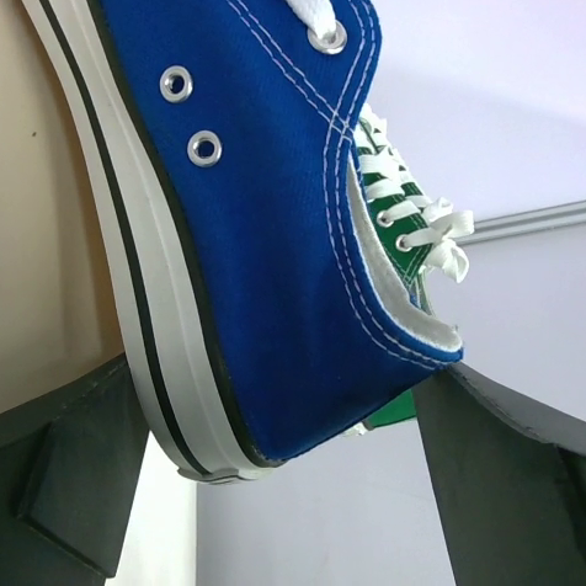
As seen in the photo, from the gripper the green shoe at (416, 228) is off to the right.
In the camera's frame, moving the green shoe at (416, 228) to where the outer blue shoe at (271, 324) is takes 7.8 centimeters to the left, 4.2 centimeters down and 15.7 centimeters back.
